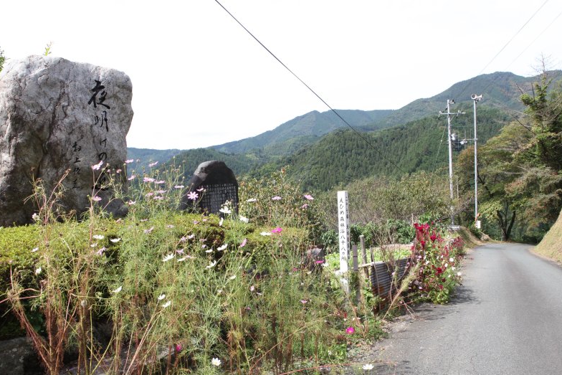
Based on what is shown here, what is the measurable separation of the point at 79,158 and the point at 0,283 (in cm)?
397

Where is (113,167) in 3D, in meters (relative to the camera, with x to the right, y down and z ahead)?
(-2.98, -0.35, 7.23)

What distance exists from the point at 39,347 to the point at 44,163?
5.03 meters

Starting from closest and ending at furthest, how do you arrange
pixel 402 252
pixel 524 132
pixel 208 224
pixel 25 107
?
pixel 208 224 < pixel 25 107 < pixel 402 252 < pixel 524 132

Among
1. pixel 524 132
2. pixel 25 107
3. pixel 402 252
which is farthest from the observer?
pixel 524 132

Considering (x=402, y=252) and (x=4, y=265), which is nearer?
(x=4, y=265)

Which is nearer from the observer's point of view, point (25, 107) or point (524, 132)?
point (25, 107)

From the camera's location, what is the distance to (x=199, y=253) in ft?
13.0

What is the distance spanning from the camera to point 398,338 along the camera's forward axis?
560cm

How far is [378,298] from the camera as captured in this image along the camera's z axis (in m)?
6.47

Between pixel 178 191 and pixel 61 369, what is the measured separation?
2206 millimetres

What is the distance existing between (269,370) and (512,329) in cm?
415

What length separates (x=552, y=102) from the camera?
28.9 meters

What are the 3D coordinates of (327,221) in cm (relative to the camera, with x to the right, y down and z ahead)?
(285, 209, 2398)

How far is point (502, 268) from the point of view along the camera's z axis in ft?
41.7

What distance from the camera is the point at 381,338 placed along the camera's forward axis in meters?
5.58

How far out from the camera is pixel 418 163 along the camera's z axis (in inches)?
2952

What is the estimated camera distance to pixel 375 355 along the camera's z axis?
16.2 ft

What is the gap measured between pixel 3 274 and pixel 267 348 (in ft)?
7.37

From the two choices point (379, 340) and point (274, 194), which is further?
point (274, 194)

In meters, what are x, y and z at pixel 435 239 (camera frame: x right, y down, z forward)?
(3.34, 1.13, 8.50)

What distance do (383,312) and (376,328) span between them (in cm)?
101

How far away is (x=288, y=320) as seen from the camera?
12.1 ft
